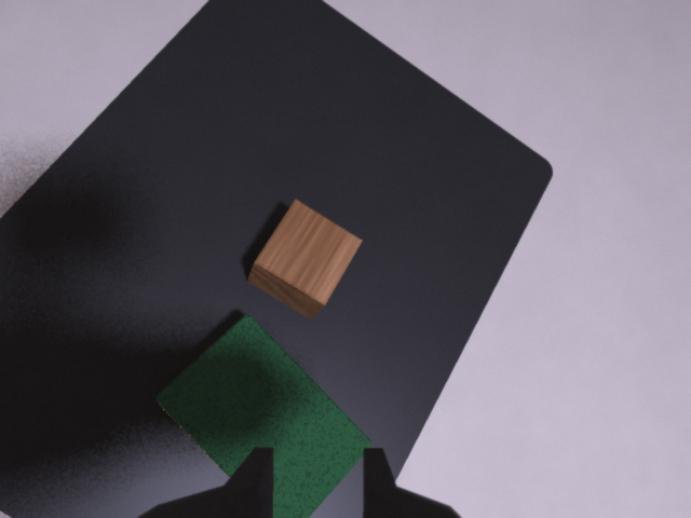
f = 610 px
Input: Distance of the sponge at [266, 412] from the lens?
Output: The image puts the sponge at [266, 412] at a depth of 28.8 cm.
Input: Of the surface at [482, 506] and the surface at [63, 476], which sits deeper in the scene?
Output: Looking at the surface at [482, 506] and the surface at [63, 476], the one further back is the surface at [482, 506].
Input: Depth estimate for the cube at [303, 260], please.
Output: The scene depth at the cube at [303, 260] is 30.5 cm.
Input: Looking at this photo, what's the depth of the surface at [121, 482]?
Output: The distance from the camera to the surface at [121, 482] comes out to 29.5 cm.
Input: Where along the depth axis is the surface at [14, 38], counting from the camera?
Output: The scene depth at the surface at [14, 38] is 34.5 cm.
